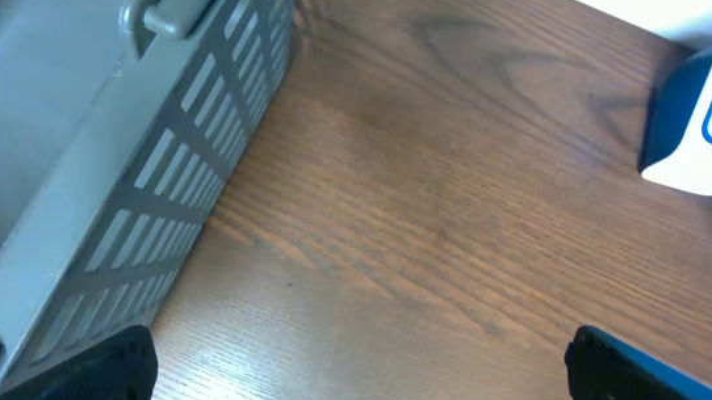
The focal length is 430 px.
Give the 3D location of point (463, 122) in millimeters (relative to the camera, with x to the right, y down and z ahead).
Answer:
(103, -74, 409)

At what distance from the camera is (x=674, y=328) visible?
0.40 m

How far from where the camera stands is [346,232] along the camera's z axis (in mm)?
385

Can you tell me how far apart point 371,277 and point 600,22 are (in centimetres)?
35.3

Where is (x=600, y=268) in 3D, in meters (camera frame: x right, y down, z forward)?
(0.233, 0.065, 0.401)

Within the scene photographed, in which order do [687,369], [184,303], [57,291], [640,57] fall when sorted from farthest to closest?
[640,57], [687,369], [184,303], [57,291]

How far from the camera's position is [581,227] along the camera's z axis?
405 mm

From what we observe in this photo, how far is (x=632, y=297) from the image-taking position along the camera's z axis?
40.0cm

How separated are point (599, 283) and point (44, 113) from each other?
1.732 feet

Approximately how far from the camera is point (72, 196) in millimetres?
146

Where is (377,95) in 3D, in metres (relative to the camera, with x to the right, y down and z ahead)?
(0.021, -0.100, 0.406)

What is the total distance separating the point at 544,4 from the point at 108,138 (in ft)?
1.44

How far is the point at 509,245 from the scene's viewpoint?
0.40 m

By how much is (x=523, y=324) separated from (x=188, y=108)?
0.34 meters

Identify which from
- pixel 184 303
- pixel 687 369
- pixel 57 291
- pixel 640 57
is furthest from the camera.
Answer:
pixel 640 57

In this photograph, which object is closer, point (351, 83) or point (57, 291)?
point (57, 291)

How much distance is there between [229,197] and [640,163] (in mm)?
399

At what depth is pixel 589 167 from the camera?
0.41 m

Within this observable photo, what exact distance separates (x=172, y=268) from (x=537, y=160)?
0.34m

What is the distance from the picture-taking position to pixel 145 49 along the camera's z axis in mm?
157

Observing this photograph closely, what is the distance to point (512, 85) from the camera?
1.376 feet

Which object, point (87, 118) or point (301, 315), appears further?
point (301, 315)

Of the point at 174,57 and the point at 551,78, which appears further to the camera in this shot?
the point at 551,78
